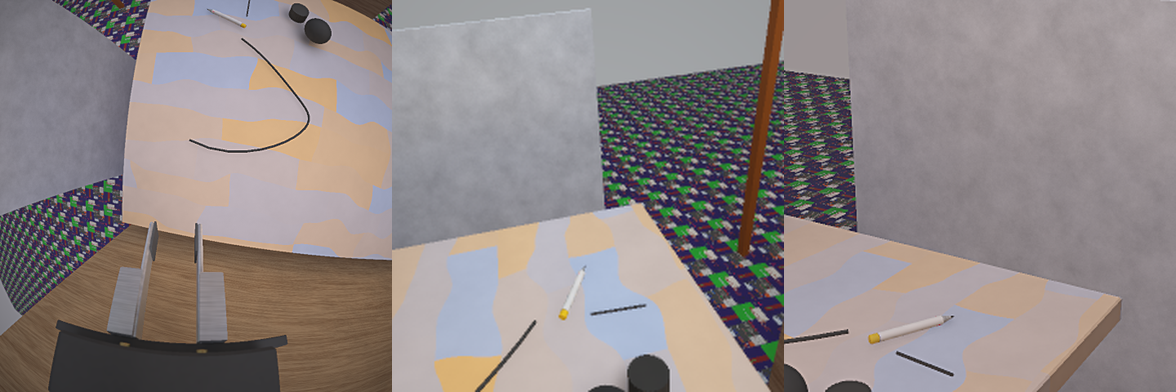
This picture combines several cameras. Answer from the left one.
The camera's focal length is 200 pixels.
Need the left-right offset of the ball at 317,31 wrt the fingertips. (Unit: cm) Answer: 23.9 centimeters to the right
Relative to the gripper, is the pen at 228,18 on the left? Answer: no
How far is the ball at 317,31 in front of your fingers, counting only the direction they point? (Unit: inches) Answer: 10.6 inches
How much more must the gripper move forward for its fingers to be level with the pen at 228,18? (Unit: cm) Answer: 34.8 centimeters
